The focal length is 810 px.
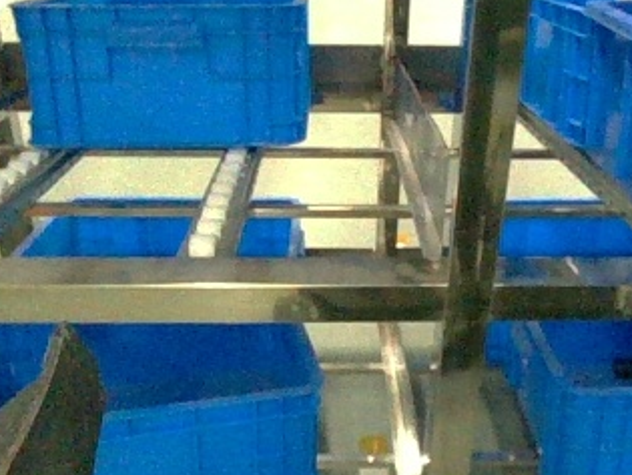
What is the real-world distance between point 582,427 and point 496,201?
0.430m

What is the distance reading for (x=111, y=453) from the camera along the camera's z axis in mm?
867

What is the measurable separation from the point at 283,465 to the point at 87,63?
49.7 cm

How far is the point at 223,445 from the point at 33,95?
0.439 metres

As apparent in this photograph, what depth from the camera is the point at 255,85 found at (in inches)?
35.89

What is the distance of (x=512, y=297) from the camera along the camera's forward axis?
2.084 ft

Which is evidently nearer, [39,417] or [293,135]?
[39,417]

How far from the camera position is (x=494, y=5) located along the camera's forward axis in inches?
19.92

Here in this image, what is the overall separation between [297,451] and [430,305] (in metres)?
0.353

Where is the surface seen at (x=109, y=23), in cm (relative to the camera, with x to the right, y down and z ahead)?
(-22.1, -23.2, 87.9)

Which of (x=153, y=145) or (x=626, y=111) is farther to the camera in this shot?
(x=153, y=145)

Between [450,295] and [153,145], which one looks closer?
[450,295]

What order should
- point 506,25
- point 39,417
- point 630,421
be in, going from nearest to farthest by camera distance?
1. point 39,417
2. point 506,25
3. point 630,421

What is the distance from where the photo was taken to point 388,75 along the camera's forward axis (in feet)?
4.201

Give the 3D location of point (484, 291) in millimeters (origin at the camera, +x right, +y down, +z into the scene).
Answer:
(131, 42, 628)

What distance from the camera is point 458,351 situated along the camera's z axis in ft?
2.193

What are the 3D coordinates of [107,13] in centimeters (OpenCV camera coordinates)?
(-22.3, -24.2, 87.6)

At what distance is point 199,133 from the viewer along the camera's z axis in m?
0.933

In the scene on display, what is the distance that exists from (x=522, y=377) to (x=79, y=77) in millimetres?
660

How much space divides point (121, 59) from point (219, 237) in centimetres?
29.0

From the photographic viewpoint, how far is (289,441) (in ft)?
3.001

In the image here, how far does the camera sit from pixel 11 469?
8.0 centimetres

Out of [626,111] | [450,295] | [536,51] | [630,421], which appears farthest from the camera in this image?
[536,51]
